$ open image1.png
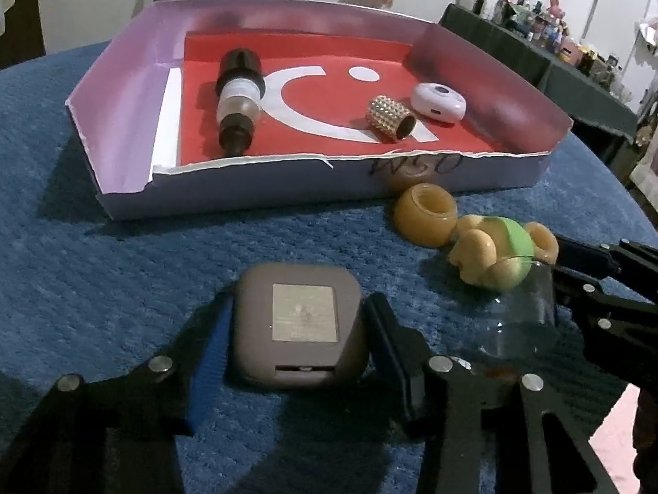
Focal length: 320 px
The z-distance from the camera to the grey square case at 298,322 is 107 millimeters.
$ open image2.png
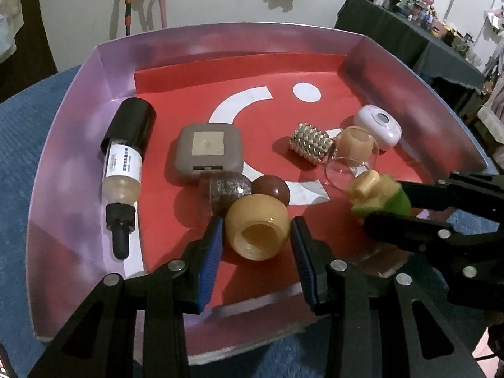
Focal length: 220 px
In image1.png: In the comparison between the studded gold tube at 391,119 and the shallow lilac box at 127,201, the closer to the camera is the shallow lilac box.
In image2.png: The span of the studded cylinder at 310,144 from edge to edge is 35 millimeters.
